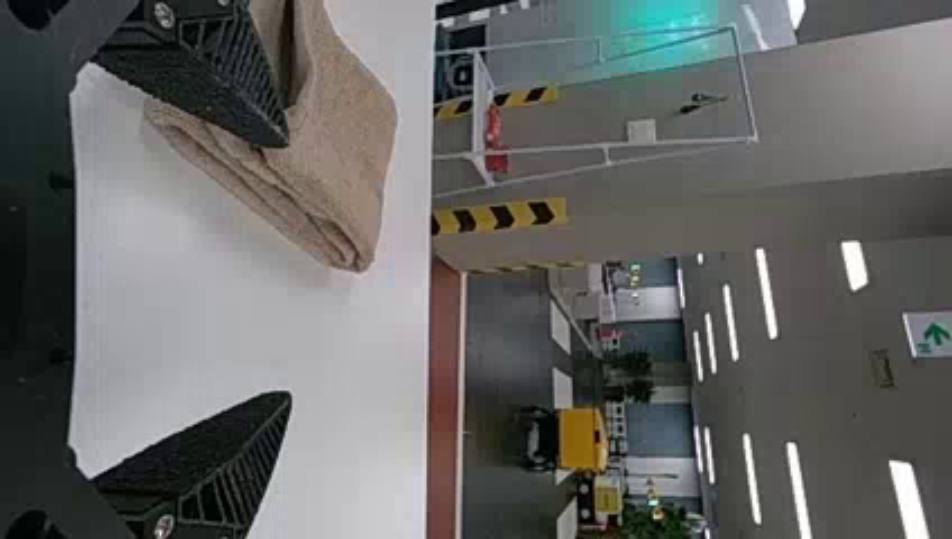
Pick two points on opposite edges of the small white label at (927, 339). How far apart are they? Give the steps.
Physical size ≈ 23.2 cm
Opposite edges: (927, 313), (927, 358)
Size in the image = 358 - 313 = 45 px
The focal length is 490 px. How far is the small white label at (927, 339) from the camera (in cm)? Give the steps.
Distance from the camera = focal length · physical size / size in the image = 490 · 23.2 / 45 = 252.6 cm
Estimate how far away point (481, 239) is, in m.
2.580
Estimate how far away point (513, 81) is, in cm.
256.5
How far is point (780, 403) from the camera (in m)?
5.843
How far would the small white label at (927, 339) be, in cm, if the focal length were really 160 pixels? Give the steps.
Distance from the camera = focal length · physical size / size in the image = 160 · 23.2 / 45 = 82.5 cm
